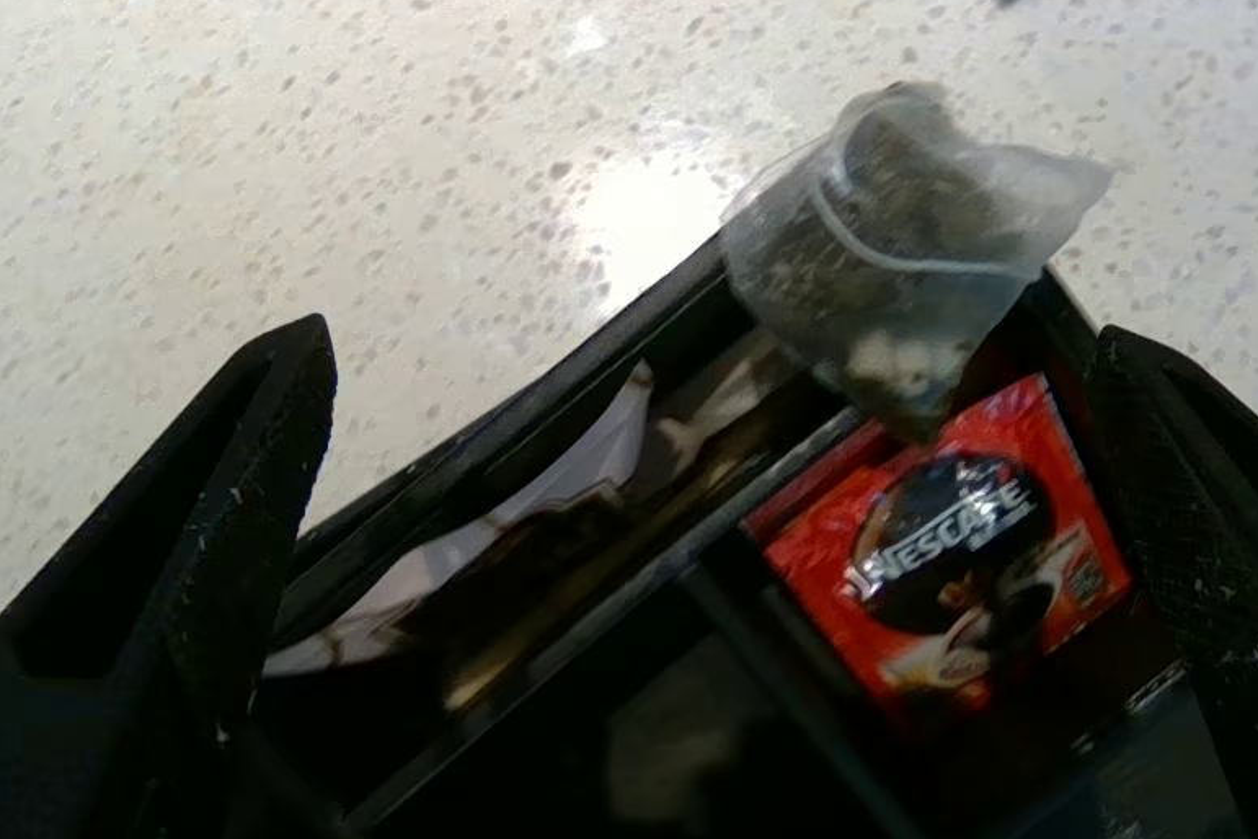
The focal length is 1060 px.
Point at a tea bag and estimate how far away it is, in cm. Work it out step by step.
Location: (911, 240)
Edge pixels: (801, 361), (965, 133)
Size in pixels = sqrt((965 - 801)^2 + (361 - 133)^2) = 281 px
Actual size: about 4.3 cm
Depth = focal length * actual size / size in pixels = 1060 * 4.3 / 281 = 16.2 cm
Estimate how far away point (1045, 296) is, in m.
0.189
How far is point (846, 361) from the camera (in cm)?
17.4
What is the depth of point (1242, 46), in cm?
26.9
